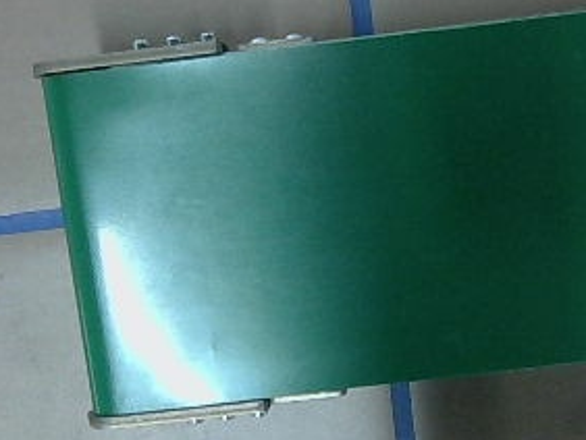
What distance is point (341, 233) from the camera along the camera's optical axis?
0.408 meters

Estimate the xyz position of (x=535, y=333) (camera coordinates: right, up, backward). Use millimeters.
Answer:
(104, -49, -404)

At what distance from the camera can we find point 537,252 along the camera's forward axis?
1.316ft

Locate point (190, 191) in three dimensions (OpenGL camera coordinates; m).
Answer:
(-0.043, 0.012, -0.412)

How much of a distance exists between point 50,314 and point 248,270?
5.32 inches

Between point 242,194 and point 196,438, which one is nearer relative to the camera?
point 242,194

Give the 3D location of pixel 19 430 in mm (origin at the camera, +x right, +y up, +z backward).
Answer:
(-140, -109, -503)

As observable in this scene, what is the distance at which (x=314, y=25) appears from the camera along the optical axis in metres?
0.472

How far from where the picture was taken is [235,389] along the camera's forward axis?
0.417 m

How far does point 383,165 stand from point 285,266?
0.060 meters

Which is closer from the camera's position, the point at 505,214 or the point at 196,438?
the point at 505,214

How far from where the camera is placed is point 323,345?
0.413 meters

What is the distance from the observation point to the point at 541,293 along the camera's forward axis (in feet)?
1.321

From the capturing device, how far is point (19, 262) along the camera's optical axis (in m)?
0.495

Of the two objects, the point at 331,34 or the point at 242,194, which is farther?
the point at 331,34

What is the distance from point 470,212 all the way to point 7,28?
0.247 meters

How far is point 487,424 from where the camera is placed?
1.582 feet

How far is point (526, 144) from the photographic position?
397 millimetres

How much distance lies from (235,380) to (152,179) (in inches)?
3.68

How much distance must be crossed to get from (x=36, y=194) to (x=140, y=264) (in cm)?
10.2

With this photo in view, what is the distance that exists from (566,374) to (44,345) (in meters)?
0.265
